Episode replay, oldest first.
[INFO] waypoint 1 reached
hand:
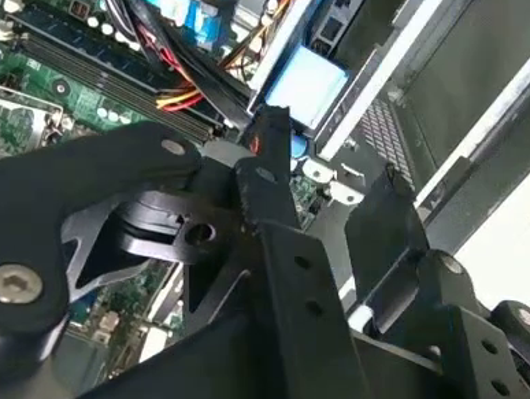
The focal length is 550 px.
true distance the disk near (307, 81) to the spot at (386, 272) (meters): 0.094
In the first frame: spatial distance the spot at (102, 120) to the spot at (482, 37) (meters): 0.245
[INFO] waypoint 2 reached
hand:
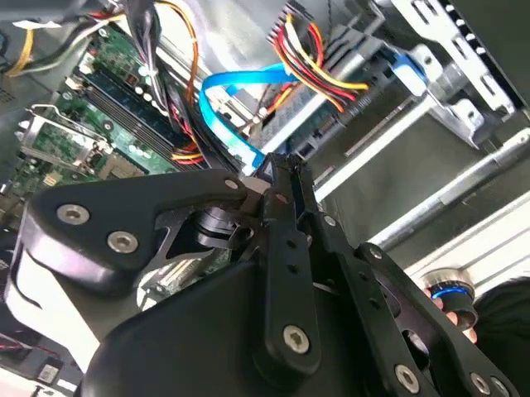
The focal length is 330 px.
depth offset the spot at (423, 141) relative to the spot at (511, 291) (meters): -0.437
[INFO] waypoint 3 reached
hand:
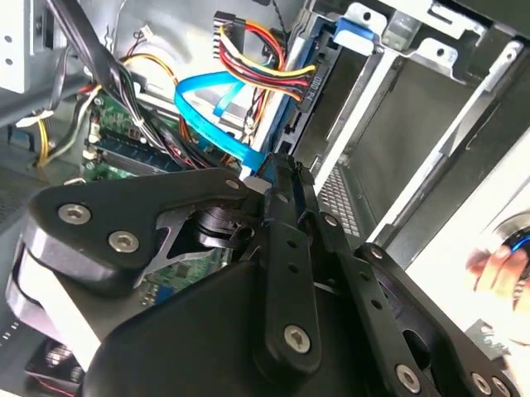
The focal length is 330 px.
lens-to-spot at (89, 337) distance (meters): 0.060
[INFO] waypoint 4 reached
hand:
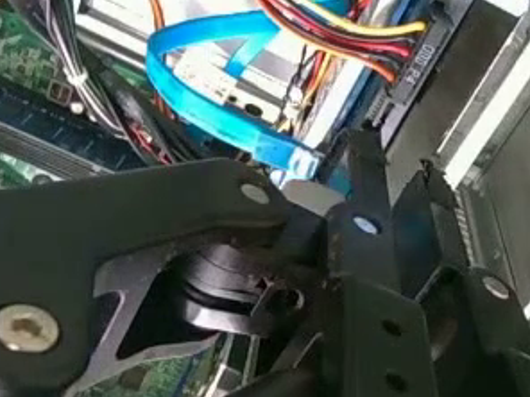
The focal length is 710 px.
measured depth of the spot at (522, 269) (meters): 0.268
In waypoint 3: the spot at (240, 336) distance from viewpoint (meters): 0.066
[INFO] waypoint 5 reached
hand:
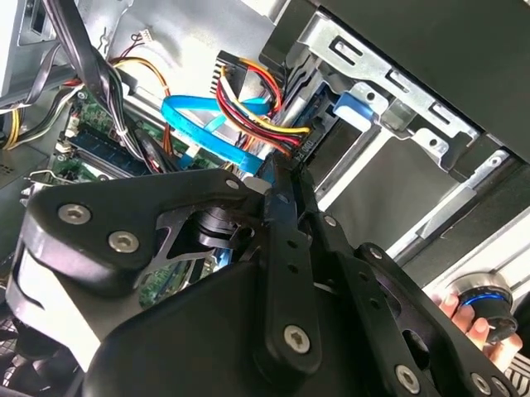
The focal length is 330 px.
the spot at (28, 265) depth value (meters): 0.068
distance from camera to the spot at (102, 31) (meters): 0.221
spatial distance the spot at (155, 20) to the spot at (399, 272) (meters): 0.268
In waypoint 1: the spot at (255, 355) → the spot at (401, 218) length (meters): 0.069
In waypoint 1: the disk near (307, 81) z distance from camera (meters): 0.204
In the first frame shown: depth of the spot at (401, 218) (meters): 0.133
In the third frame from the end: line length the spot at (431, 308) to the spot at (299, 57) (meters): 0.119
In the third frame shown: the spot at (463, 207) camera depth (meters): 0.161
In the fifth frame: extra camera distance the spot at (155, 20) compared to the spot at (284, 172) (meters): 0.127
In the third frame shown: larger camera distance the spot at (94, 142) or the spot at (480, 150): spot at (94, 142)
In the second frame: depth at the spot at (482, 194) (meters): 0.162
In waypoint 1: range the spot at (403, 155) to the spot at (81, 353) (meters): 0.283
